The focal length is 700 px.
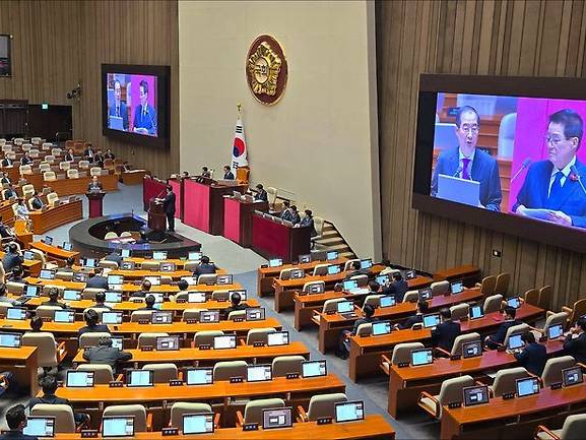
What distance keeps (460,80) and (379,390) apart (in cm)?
733

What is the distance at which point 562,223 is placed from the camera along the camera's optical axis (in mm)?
12690

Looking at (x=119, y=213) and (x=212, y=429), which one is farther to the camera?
(x=119, y=213)

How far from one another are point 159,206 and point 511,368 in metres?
11.2

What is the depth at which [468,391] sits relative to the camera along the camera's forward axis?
25.8ft

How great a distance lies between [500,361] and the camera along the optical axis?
30.5ft

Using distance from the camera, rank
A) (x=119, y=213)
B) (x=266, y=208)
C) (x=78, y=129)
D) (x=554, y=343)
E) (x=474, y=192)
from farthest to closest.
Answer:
(x=78, y=129) > (x=119, y=213) > (x=266, y=208) > (x=474, y=192) > (x=554, y=343)

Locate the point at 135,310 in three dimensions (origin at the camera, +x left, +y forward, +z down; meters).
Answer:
(2.46, 10.93, 1.41)

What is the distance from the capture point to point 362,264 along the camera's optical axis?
1427 cm

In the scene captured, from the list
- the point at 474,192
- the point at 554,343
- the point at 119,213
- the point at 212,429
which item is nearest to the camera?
the point at 212,429

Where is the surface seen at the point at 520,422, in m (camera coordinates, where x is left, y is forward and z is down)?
(-2.53, 7.87, 2.25)

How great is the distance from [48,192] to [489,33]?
44.6 ft

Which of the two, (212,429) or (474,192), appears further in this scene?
(474,192)

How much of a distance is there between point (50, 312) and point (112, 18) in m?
20.9

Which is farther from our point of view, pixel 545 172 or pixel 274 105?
pixel 274 105

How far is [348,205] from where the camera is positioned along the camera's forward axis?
17580mm

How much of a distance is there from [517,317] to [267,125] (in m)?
10.5

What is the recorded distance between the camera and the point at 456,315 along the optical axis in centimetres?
1139

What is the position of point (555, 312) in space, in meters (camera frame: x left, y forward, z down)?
(-4.96, 13.40, 1.75)

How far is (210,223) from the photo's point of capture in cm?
1880

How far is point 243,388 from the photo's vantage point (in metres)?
8.12

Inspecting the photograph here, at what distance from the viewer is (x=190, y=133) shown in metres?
23.4

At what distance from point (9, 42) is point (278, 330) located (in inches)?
991
